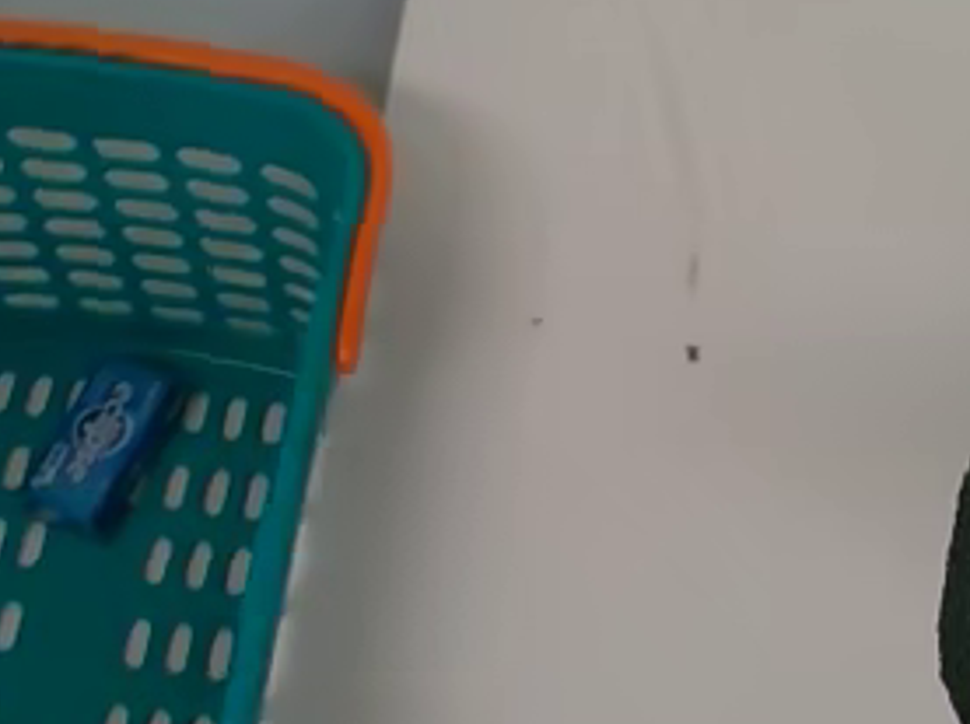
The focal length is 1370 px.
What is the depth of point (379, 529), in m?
0.464
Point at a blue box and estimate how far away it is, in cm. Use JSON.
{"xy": [113, 449], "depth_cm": 59.9}
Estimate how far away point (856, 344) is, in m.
0.504
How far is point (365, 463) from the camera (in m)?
0.475
